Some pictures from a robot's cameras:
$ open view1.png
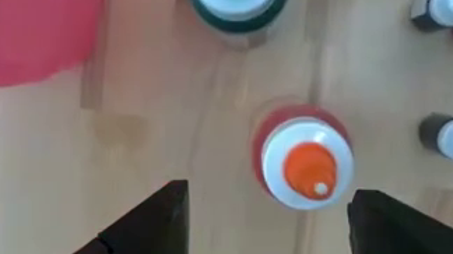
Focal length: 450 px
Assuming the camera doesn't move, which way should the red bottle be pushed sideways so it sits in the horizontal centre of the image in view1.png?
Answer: Left
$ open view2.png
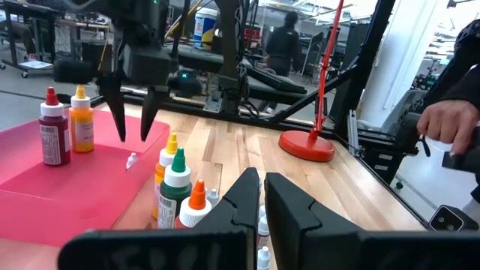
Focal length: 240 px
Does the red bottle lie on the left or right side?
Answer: Left
